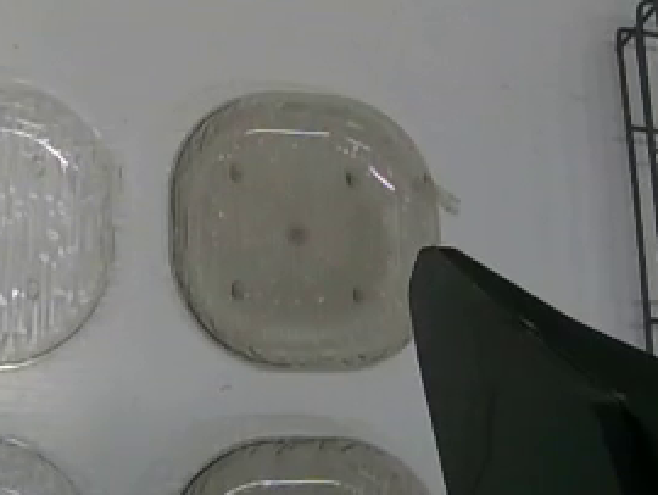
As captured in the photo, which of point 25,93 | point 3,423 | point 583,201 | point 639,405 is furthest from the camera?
point 583,201

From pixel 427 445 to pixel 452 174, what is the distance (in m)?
0.15

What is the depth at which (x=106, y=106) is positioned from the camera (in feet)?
1.60

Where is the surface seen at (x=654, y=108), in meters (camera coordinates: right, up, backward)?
(0.192, 0.084, -0.598)

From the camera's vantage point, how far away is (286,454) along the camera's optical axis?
484 millimetres

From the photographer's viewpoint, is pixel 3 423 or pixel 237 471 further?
pixel 237 471

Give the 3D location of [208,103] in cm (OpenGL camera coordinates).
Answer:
(-6.5, 7.7, -50.7)

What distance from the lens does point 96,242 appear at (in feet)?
1.55

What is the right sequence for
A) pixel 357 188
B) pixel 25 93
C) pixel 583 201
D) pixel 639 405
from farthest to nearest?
1. pixel 583 201
2. pixel 357 188
3. pixel 25 93
4. pixel 639 405

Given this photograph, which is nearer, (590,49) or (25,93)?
(25,93)

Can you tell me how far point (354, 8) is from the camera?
54.8 cm

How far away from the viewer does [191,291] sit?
1.588 feet

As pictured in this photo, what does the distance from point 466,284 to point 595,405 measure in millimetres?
40

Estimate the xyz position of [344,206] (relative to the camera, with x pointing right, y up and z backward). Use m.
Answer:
(0.008, 0.023, -0.522)

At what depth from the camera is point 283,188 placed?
0.51 metres

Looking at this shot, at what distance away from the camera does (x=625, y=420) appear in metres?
0.09

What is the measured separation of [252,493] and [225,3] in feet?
0.85

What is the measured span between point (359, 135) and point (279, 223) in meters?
0.07

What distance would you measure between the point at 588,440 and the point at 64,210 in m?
0.41

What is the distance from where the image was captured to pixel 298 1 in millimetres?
537

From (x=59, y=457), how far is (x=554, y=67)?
0.36 m

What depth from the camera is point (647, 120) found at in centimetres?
59.1

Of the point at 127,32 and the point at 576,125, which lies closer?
the point at 127,32
